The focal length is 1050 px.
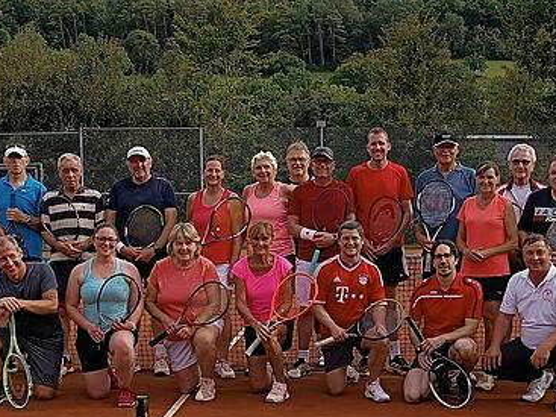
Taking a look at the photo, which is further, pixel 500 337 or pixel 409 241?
pixel 409 241

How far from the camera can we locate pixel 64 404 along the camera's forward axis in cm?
760

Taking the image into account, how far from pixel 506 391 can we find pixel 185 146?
1246 centimetres

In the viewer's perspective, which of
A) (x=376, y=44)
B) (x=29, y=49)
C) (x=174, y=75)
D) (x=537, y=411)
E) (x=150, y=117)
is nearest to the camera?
(x=537, y=411)

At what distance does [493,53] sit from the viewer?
44.2 meters

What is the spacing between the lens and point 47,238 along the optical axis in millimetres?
8270

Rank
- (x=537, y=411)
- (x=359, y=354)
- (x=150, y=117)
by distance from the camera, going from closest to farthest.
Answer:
(x=537, y=411) → (x=359, y=354) → (x=150, y=117)

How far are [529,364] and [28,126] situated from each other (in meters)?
20.7

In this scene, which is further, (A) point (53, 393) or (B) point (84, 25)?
(B) point (84, 25)

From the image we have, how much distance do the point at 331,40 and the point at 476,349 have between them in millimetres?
46471

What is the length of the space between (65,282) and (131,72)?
1466 inches

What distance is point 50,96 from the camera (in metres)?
26.3

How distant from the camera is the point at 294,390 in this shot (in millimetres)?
7961

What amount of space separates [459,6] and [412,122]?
21161mm

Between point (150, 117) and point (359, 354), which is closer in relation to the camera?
point (359, 354)

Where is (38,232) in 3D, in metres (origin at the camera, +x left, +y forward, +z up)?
(1.88, 8.35, -0.19)

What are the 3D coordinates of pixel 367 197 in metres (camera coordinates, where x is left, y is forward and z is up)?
(-0.70, 8.23, 0.08)

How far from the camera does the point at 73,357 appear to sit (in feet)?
30.5

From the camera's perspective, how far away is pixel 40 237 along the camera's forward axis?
840 cm

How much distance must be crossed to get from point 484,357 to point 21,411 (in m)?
3.27

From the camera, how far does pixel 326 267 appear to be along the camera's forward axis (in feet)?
25.2

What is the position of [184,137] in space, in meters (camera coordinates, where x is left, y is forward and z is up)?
(1.77, 19.85, 1.34)

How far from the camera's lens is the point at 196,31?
3178 cm
